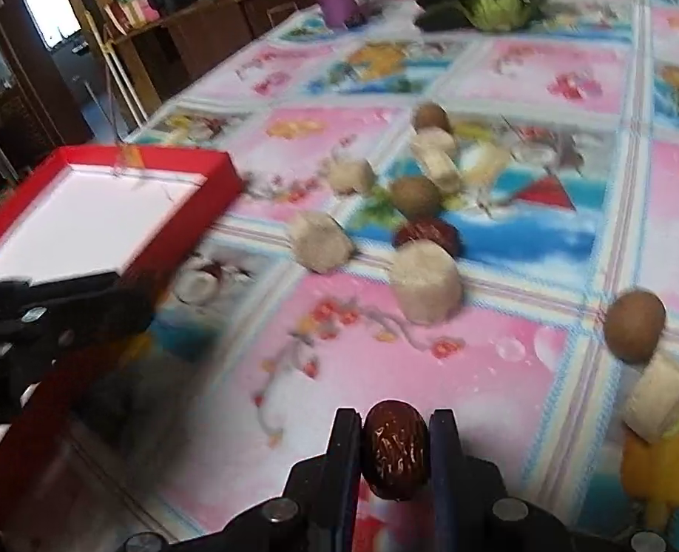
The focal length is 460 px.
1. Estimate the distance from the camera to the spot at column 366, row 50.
Approximately 419 millimetres.
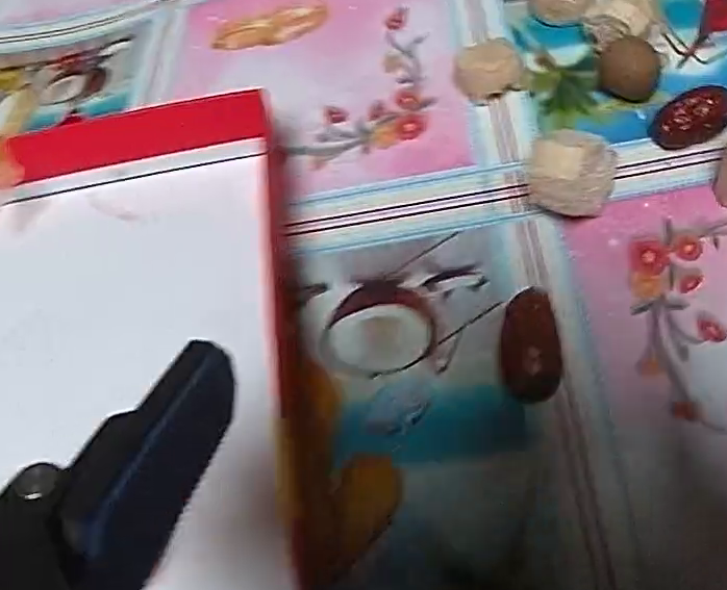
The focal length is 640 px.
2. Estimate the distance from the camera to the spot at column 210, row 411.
Approximately 112 millimetres.
